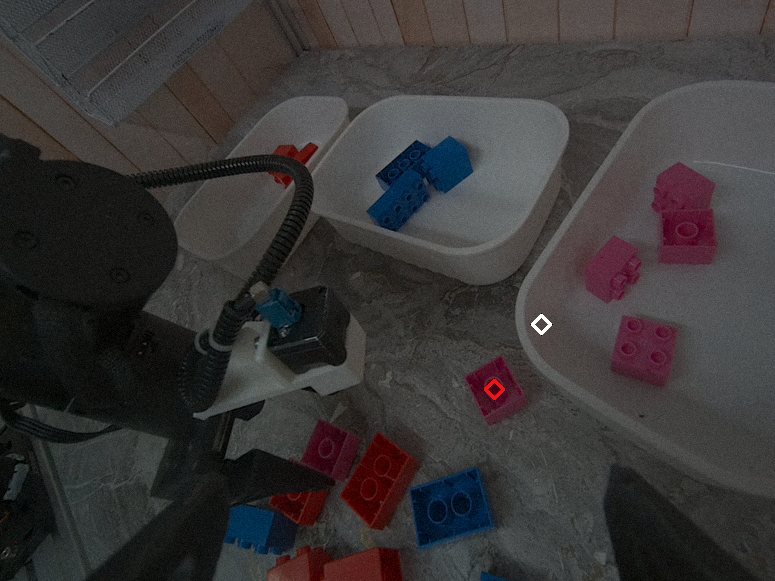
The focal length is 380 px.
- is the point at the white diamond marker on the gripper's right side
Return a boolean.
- true
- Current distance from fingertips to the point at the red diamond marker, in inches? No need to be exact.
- 8 in
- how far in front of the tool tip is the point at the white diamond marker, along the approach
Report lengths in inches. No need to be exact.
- 6 in
